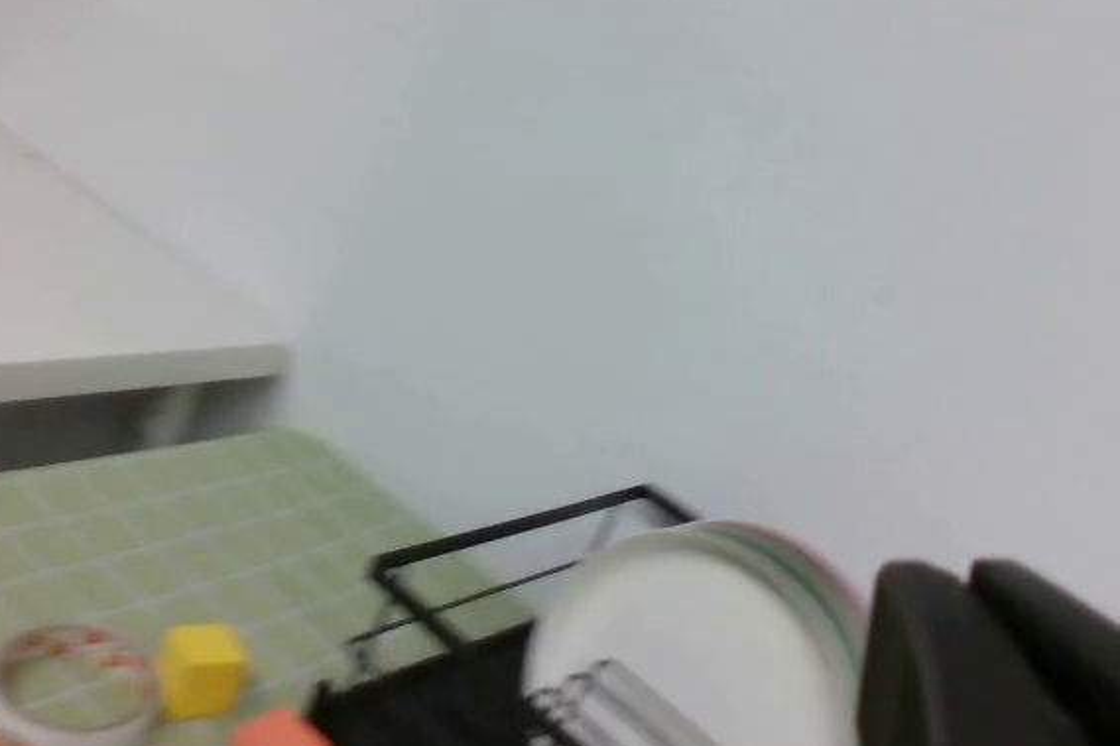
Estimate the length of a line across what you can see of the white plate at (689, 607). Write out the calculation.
Actual size ≈ 9.9 cm
Opposite edges: (687, 714), (756, 551)
Apparent size = sqrt((756 - 687)^2 + (714 - 551)^2) = 177 px
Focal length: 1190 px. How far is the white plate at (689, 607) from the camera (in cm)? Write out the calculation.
Distance from the camera = focal length * actual size / apparent size = 1190 * 9.9 / 177 = 66.6 cm
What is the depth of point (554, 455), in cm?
88.9
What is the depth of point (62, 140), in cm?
128.3
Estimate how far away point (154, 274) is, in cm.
110.7
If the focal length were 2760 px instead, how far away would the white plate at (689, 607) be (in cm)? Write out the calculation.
Distance from the camera = focal length * actual size / apparent size = 2760 * 9.9 / 177 = 154.4 cm
